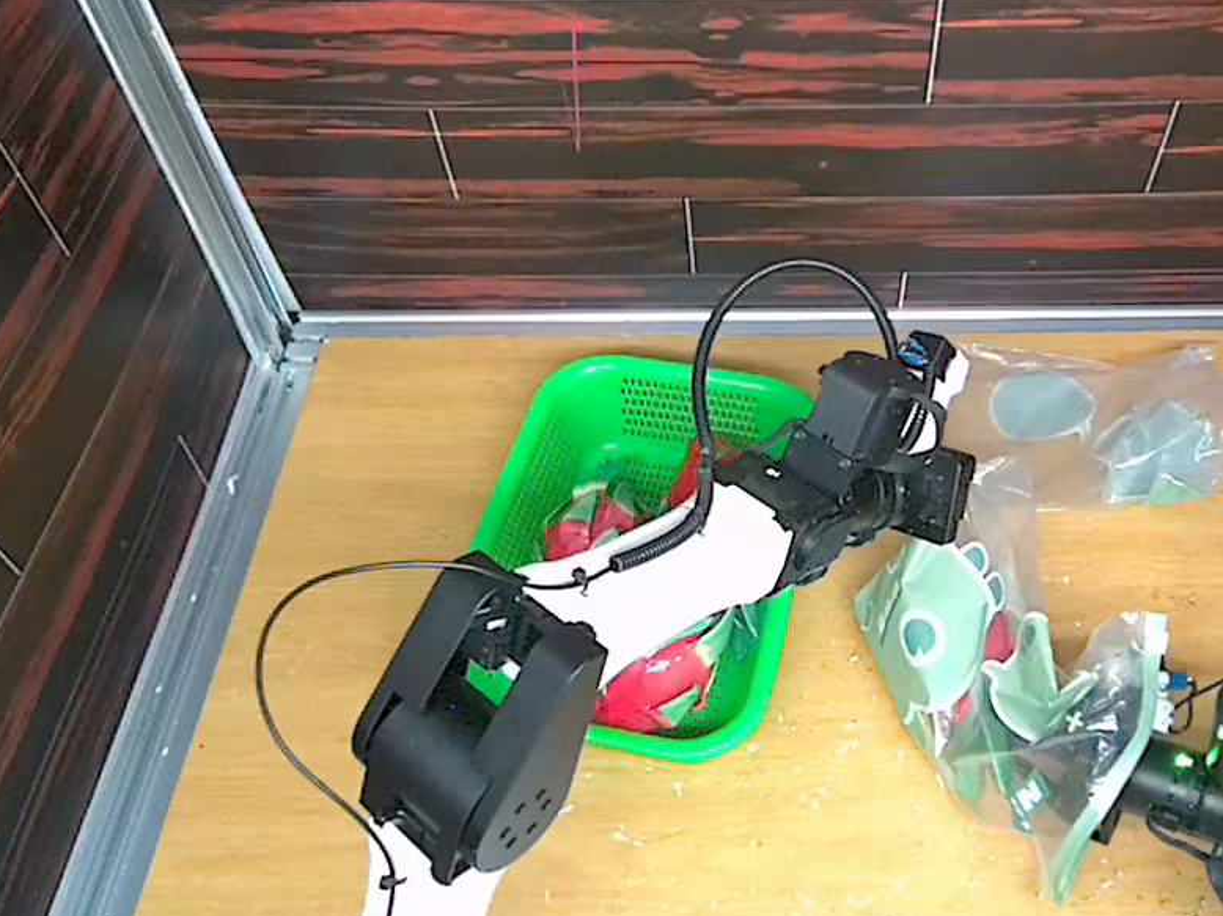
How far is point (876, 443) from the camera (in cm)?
75.1
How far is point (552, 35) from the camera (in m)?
0.987
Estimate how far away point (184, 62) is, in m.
1.022
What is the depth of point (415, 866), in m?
0.560
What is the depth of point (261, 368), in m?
1.264
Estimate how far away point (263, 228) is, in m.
1.175
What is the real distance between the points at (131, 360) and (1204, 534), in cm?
97.6
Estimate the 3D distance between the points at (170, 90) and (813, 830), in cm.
84.2
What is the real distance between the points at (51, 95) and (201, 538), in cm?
42.5
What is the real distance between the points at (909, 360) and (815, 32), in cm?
33.7
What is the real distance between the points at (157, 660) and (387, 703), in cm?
60.8
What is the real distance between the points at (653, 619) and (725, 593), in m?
0.104
